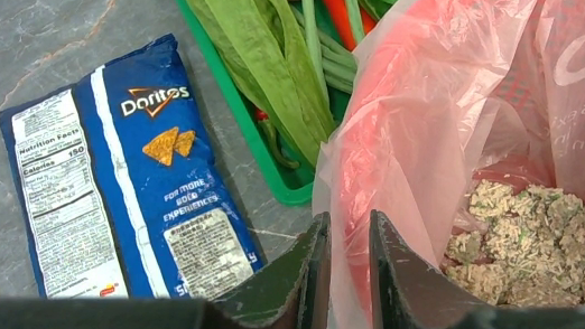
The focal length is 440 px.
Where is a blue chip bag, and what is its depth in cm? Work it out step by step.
Position in the image: (130, 212)
Edge pixels: (27, 230), (214, 158)
Span in pixels = √((214 - 27)² + (230 - 158)²) = 200 px
Physical span ≈ 16.6 cm
Depth = focal length · physical span / span in pixels = 440 · 16.6 / 200 = 36.5 cm
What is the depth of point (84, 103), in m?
0.396
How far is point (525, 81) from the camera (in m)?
0.262
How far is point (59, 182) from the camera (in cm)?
37.5
